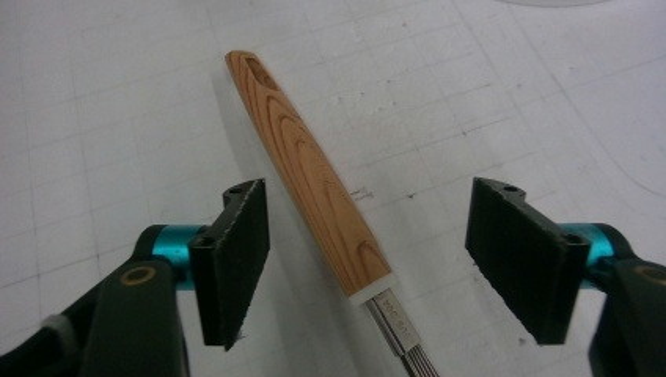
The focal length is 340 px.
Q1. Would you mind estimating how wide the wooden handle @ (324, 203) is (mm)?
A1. Approx. 18 millimeters

